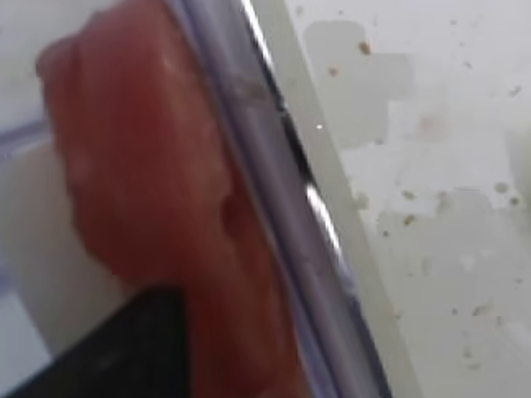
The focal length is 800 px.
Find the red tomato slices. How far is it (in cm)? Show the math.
Pixel: (153, 214)
Edges: (110, 273), (256, 214)
Size in the image = sqrt((256 - 110)^2 + (273 - 214)^2) = 157 px
Physical size ≈ 2.5 cm
Depth = focal length * physical size / size in the image = 800 * 2.5 / 157 = 12.7 cm
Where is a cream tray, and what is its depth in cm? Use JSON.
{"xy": [416, 188], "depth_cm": 19.6}
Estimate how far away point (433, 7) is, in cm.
18.5
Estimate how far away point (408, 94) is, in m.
0.189
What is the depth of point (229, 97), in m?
0.181
